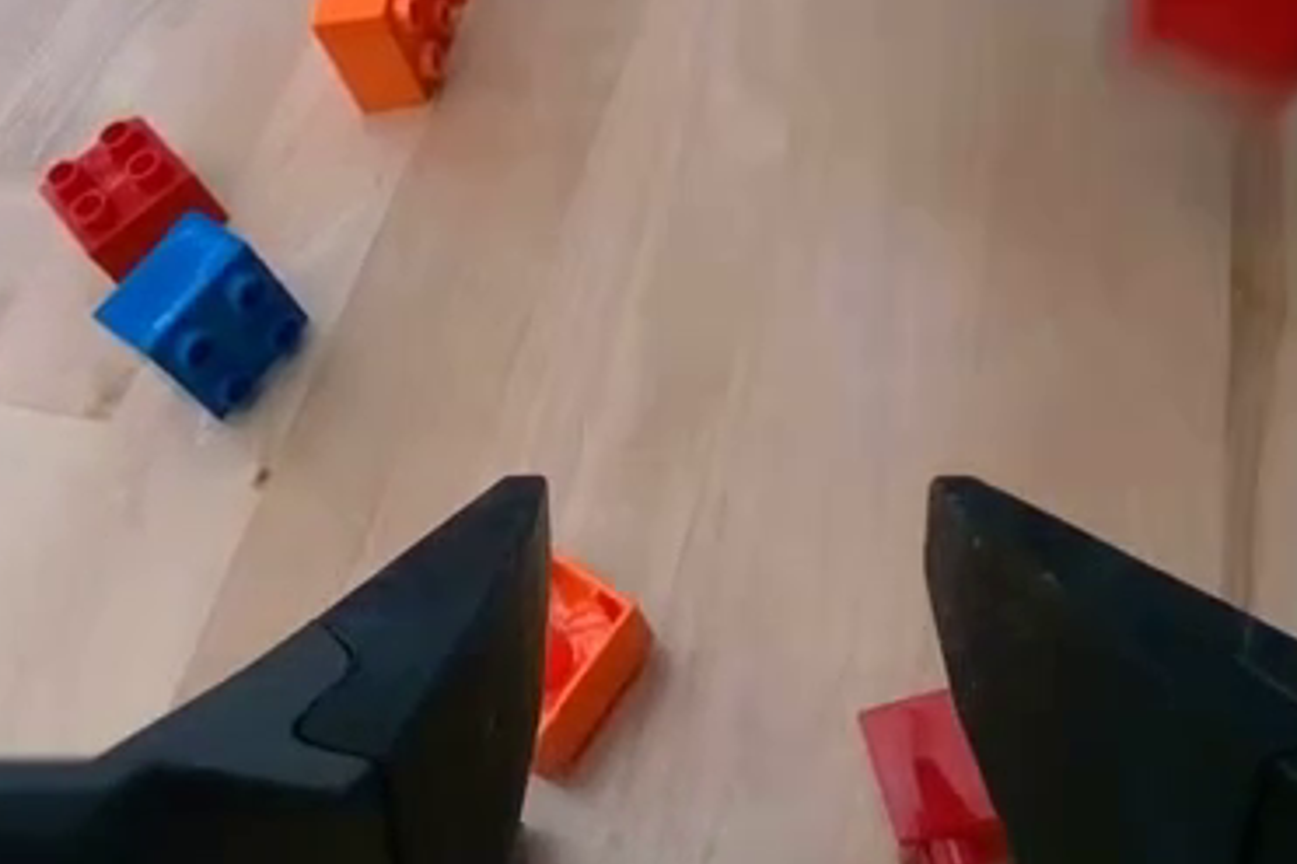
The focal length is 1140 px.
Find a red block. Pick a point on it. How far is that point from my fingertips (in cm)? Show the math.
Where the fingertips would meet: at (729, 543), depth ≈ 11.0 cm
Red block: at (120, 190), depth ≈ 27.7 cm
Ahead = object depth − fingertip depth = 27.7 − 11.0 = 16.7 cm
Right of the fingertips ≈ -13.4 cm
Down from the fingertips ≈ -5.7 cm
Distance = √(ahead² + right² + down²) = √(16.7² + (-13.4)² + (-5.7)²) = 22.2 cm
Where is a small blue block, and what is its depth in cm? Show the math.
Location: (201, 309)
Edges: (145, 259), (269, 366)
Size in the image = √((269 − 145)² + (366 − 259)²) = 164 px
Physical size ≈ 3.5 cm
Distance from the camera = focal length × physical size ÷ size in the image = 1140 × 3.5 ÷ 164 = 24.3 cm
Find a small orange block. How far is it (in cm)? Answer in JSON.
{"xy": [596, 624], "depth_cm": 19.3}
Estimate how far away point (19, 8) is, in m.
0.35
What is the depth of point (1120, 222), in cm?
23.4
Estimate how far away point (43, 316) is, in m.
0.28
